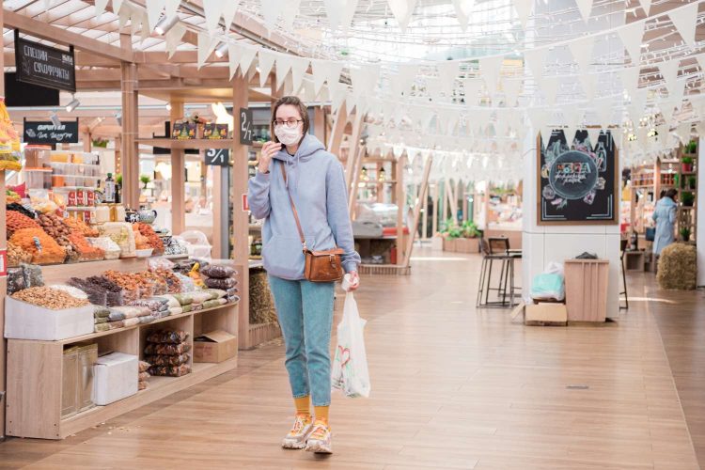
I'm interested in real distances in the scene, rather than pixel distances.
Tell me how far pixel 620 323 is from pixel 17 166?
710cm

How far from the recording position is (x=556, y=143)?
34.4ft

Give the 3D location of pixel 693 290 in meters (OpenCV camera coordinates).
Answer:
(5.29, 0.87, 14.68)

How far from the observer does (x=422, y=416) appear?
5.29 metres

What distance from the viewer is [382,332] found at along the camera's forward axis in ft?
30.2

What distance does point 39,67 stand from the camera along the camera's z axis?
23.7ft

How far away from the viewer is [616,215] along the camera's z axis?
10.3 m

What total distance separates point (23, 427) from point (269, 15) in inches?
94.1

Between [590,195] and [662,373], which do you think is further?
[590,195]

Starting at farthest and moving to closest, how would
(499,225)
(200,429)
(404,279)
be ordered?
(499,225), (404,279), (200,429)

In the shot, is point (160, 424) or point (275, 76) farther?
point (275, 76)

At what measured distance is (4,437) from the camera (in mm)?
4723

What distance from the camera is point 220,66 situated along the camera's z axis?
8.37m

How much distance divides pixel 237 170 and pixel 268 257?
3.45 m

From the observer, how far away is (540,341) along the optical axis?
862 cm

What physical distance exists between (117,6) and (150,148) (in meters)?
18.6

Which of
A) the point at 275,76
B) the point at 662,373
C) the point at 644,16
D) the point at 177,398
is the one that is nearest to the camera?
the point at 177,398

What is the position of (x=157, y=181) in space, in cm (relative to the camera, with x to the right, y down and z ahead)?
(-577, -157, 2794)

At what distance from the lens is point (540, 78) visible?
21.5 ft

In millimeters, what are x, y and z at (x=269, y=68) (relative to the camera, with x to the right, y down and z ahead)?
(-600, -1203, 6812)

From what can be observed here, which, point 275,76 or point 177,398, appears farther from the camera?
point 275,76

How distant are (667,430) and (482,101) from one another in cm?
1133

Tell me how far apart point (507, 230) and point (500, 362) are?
2273cm
